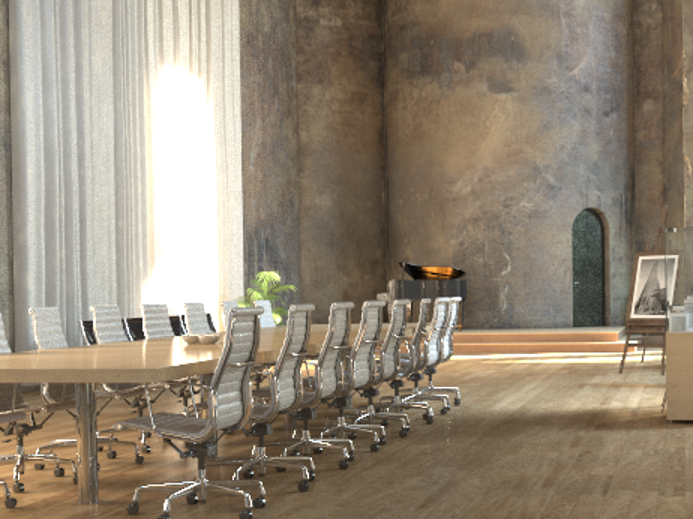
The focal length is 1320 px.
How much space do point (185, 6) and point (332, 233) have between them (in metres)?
7.57

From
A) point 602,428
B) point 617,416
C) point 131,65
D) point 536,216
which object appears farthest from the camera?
point 536,216

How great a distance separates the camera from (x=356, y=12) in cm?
2702

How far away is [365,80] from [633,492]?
20.8 m

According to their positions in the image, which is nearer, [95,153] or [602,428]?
[602,428]

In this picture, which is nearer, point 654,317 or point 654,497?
point 654,497

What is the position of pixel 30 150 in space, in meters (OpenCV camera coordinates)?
(-3.61, -1.24, 15.10)

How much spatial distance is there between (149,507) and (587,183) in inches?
775

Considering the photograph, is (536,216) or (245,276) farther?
(536,216)

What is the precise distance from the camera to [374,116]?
27.3 m

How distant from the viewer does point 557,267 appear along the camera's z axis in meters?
25.1

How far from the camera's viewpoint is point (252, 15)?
78.0 ft

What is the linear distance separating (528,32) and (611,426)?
1596 cm

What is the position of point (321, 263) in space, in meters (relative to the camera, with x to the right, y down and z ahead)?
(-0.50, 0.09, 26.43)

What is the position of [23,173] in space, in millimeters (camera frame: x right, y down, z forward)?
(-3669, -971, 14980)

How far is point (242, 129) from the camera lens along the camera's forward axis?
23.0 m

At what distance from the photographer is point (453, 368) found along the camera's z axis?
18.4 meters

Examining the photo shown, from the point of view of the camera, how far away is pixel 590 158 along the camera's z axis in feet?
83.3

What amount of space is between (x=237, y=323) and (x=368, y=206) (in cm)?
2082

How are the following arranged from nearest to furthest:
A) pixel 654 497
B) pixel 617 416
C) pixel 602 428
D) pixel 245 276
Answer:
pixel 654 497 < pixel 602 428 < pixel 617 416 < pixel 245 276

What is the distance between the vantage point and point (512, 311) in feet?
82.2

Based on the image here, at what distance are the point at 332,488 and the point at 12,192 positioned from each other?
8846 millimetres

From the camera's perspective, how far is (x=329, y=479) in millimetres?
7599
